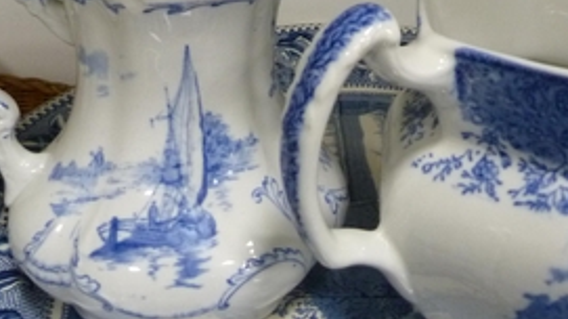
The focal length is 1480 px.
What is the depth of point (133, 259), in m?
0.50
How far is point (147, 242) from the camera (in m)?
0.50
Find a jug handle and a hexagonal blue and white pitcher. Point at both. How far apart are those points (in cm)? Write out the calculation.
Jug handle: at (315, 118), depth ≈ 46.1 cm
Hexagonal blue and white pitcher: at (543, 168), depth ≈ 46.2 cm
Offset in the image plane ≈ 7.3 cm
Depth offset = 46.2 − 46.1 = 0.1 cm
Distance = √(offset in the image plane² + depth offset²) = √(7.3² + 0.1²) = 7.3 cm
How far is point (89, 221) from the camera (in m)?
0.51
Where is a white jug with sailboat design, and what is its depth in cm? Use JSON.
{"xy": [151, 133], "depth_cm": 51.6}
